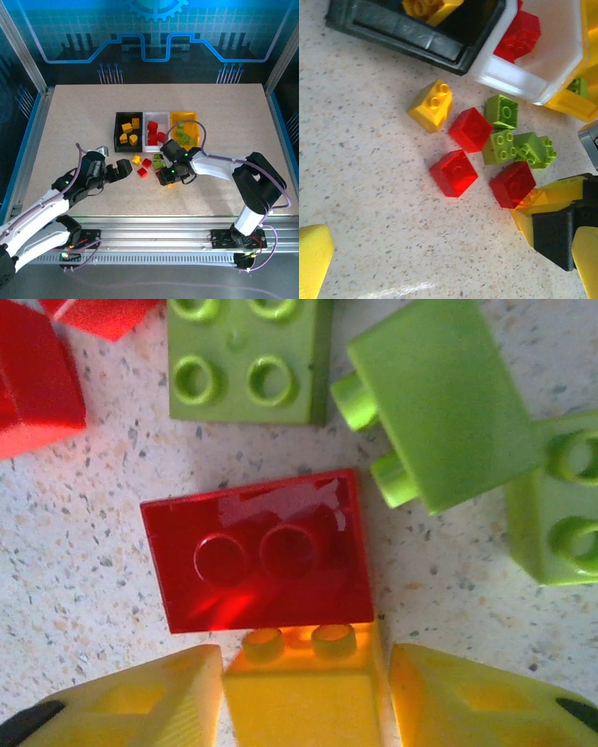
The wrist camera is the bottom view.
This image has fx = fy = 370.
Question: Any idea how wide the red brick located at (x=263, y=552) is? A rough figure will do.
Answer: About 31 millimeters across.

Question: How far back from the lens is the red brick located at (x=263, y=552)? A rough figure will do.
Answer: That's 78 millimeters.

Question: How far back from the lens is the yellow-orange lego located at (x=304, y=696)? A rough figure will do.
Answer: Estimated at 72 millimeters.

